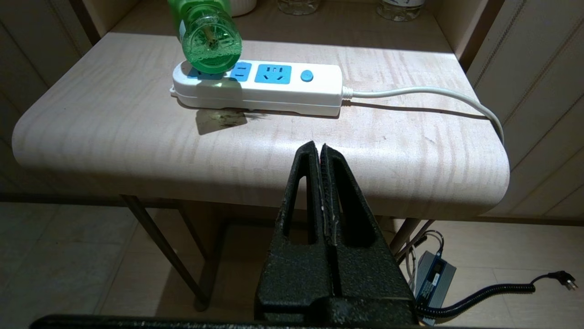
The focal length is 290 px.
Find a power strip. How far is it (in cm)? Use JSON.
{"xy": [293, 87], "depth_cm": 28.9}
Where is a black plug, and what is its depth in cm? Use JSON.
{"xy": [560, 275], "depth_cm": 110.0}
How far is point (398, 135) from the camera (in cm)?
29.3
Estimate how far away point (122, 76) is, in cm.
35.0
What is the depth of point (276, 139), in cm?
28.9
